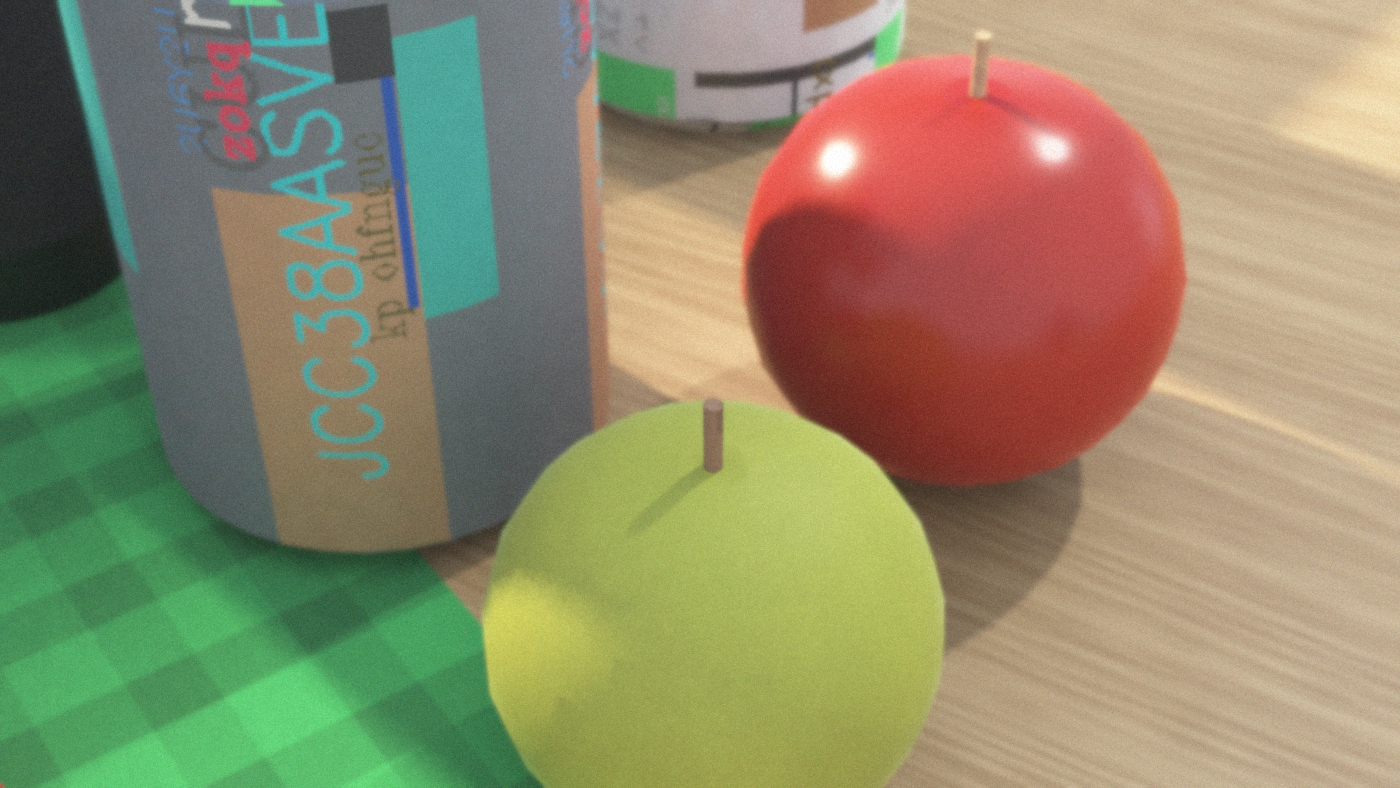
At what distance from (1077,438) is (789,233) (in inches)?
2.17

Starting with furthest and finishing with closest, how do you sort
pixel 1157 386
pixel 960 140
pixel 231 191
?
pixel 1157 386
pixel 960 140
pixel 231 191

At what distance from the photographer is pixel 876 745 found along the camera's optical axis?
0.242 m

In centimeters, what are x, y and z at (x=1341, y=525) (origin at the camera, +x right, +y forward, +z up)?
(10.6, 31.9, -2.2)

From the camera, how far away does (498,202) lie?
0.276 m

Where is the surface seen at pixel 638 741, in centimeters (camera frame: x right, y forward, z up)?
(-0.7, 23.5, -4.2)

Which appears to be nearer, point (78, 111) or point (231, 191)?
point (231, 191)

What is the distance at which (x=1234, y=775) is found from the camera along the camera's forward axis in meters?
0.278

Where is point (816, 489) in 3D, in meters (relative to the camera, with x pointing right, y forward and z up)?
(0.015, 0.243, -0.012)

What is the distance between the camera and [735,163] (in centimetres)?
40.6

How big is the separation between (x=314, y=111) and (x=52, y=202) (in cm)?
11.9

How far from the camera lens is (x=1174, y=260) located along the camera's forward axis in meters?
0.300

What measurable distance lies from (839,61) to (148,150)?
0.179 meters

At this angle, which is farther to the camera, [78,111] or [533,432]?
[78,111]

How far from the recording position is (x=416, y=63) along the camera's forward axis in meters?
0.256

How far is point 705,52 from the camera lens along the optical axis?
397mm

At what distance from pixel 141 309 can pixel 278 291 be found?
3.4 cm

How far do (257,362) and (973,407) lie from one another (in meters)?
0.107

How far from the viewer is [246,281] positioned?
0.901ft

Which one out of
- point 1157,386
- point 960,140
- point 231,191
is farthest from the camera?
point 1157,386

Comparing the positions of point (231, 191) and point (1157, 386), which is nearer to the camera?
point (231, 191)

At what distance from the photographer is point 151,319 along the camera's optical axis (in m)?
0.294
